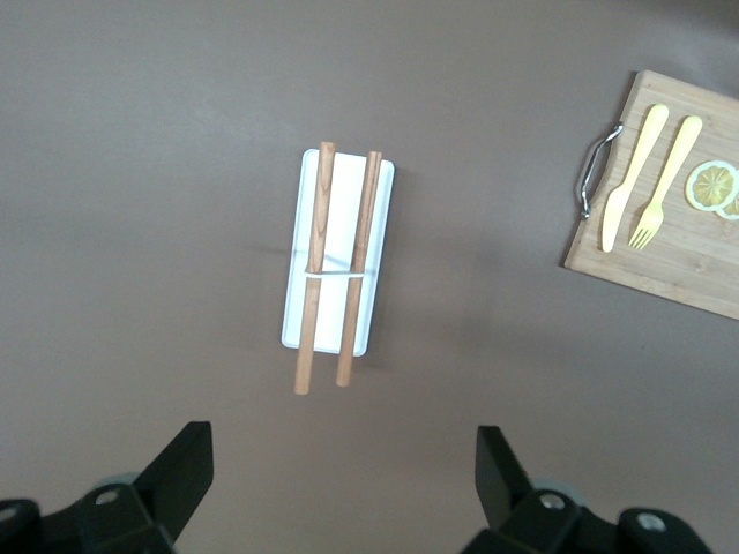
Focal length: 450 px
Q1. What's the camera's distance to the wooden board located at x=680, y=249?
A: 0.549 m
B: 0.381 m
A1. A

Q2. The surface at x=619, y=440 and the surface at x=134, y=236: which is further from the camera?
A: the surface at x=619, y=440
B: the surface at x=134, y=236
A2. A

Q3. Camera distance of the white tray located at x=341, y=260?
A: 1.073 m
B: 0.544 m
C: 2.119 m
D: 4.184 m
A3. B

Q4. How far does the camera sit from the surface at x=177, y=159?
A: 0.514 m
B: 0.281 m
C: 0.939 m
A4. A

